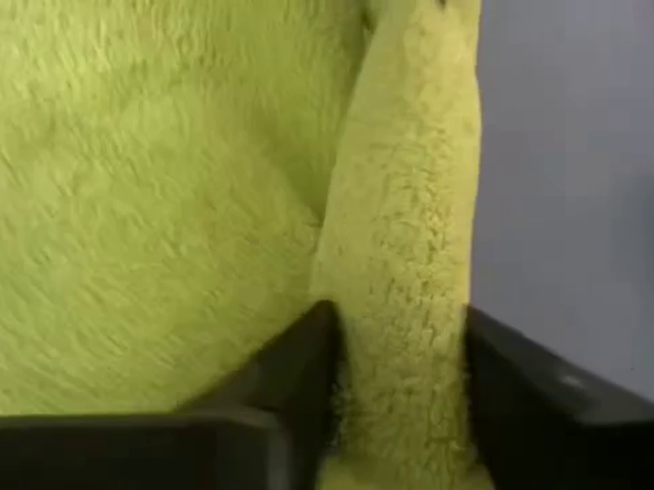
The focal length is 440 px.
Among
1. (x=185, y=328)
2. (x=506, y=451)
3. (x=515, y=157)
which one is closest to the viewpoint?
(x=506, y=451)

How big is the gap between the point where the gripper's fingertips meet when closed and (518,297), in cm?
5.8

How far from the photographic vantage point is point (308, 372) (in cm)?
7.3

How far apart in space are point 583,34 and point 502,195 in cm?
11.7

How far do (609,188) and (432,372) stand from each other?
142 mm

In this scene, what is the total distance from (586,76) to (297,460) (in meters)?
0.210

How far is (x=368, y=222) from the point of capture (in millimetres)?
97

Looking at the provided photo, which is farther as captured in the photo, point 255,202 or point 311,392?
point 255,202

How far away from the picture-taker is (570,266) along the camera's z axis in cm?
15.6

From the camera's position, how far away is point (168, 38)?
0.395 feet

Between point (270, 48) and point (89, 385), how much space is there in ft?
0.331

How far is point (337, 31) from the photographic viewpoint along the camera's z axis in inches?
5.19

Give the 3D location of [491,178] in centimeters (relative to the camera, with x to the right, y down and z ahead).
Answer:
(5.8, -2.3, 15.4)

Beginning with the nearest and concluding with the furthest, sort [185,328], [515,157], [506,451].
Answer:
1. [506,451]
2. [185,328]
3. [515,157]

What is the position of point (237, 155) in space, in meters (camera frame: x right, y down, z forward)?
(-0.024, -0.024, 0.120)

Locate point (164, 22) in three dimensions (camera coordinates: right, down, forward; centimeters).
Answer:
(-4.3, -6.0, 12.0)

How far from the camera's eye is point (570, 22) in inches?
8.03

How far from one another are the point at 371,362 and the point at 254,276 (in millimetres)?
39

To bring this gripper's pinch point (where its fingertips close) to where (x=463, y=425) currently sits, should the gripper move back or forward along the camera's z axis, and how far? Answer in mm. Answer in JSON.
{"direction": "back", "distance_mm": 23}

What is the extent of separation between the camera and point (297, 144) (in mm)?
126

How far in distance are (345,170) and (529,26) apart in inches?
5.78

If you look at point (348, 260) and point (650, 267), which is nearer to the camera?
point (348, 260)

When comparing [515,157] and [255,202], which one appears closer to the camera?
[255,202]

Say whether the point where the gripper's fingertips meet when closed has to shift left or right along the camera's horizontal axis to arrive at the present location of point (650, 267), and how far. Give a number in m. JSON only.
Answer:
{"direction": "right", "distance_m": 0.116}

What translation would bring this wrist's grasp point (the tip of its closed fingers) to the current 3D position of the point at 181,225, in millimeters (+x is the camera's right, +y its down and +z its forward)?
(-52, -25, 2)

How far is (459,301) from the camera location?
0.091 m

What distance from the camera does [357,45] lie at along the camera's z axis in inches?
5.22
